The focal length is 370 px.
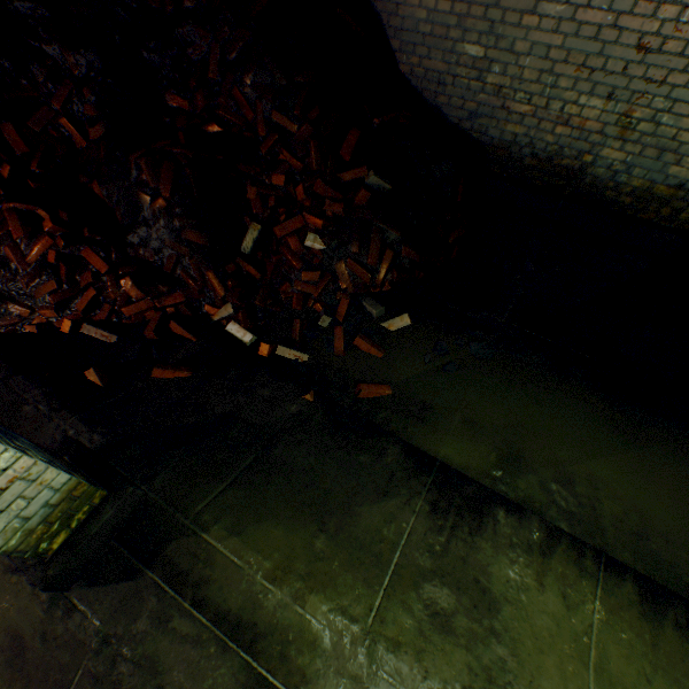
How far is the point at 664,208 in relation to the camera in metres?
3.59

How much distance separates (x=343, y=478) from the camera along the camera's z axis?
2826 millimetres

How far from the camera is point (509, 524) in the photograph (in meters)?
2.69

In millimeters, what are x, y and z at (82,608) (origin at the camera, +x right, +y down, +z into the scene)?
(-1509, 1517, 2116)

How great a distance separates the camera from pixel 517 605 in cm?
237

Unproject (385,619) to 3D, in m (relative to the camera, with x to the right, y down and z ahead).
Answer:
(0.24, 1.61, 2.15)

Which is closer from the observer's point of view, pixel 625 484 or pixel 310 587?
pixel 310 587

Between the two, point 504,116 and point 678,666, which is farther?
point 504,116

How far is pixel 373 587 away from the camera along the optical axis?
2291 millimetres

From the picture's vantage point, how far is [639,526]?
2805 mm

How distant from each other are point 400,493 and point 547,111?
376 cm

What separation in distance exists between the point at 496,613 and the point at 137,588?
2.21m

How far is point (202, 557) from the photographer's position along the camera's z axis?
226cm

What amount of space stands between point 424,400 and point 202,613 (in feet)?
7.41

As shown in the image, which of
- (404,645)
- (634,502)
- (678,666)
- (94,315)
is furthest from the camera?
(94,315)

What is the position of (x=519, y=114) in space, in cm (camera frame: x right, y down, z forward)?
(174, -229, 366)

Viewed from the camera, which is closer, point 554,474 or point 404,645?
point 404,645

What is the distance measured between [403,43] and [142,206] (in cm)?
307

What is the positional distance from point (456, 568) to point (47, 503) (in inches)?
96.6

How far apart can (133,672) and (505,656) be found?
2079mm

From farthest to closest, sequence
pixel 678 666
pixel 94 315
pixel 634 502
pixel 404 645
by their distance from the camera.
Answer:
1. pixel 94 315
2. pixel 634 502
3. pixel 678 666
4. pixel 404 645

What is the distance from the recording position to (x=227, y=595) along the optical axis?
7.06 feet

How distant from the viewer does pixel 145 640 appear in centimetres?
204
